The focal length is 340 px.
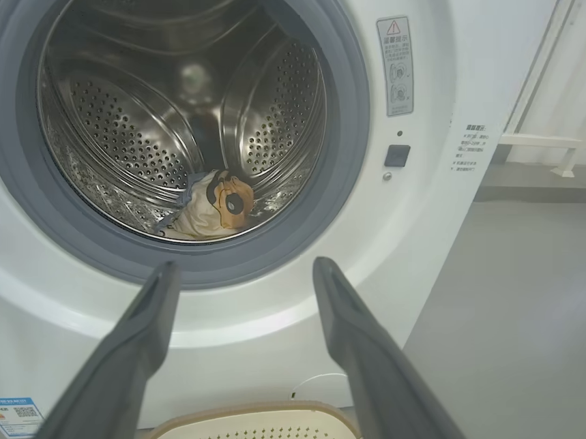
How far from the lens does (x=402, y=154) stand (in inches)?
12.76

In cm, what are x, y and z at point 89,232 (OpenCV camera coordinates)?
(-19.9, 1.3, 30.5)

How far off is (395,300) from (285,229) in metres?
0.166

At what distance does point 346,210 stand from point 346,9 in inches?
7.13

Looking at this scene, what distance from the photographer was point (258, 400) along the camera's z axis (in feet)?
1.583

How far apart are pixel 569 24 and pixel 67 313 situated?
4.930 ft

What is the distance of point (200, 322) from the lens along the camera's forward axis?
38.5 centimetres

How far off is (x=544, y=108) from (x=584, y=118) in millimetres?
176

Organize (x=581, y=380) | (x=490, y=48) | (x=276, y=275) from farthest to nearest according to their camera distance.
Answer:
(x=581, y=380), (x=276, y=275), (x=490, y=48)

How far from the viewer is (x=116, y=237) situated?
348mm

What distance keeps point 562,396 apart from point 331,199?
2.152ft

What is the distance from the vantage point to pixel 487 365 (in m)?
0.691

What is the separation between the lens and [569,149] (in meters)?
1.280

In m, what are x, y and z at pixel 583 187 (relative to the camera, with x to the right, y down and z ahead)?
(1.032, -0.116, 1.260)

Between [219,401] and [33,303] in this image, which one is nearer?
[33,303]

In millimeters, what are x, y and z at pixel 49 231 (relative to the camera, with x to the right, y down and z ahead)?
(-220, 11, 276)

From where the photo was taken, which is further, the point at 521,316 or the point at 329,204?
the point at 521,316

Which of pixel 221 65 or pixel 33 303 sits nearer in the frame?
pixel 33 303

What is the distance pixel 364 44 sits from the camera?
0.861 ft

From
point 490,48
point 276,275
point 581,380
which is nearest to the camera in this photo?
point 490,48

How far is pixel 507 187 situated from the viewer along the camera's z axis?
4.132 ft

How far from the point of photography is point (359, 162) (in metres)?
0.319

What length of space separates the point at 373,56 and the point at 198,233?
347 millimetres
